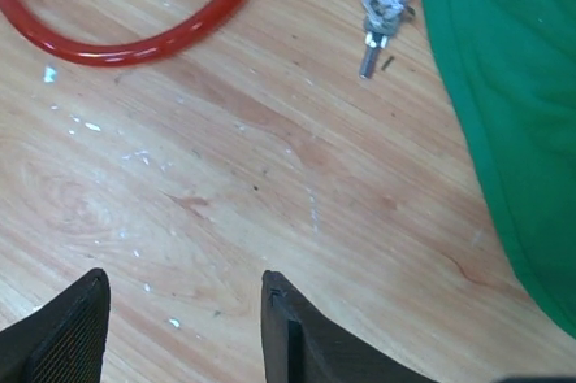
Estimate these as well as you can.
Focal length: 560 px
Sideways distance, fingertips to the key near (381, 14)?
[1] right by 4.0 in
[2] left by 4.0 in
1
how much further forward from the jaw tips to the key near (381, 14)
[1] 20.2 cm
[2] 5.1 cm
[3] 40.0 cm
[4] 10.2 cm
1
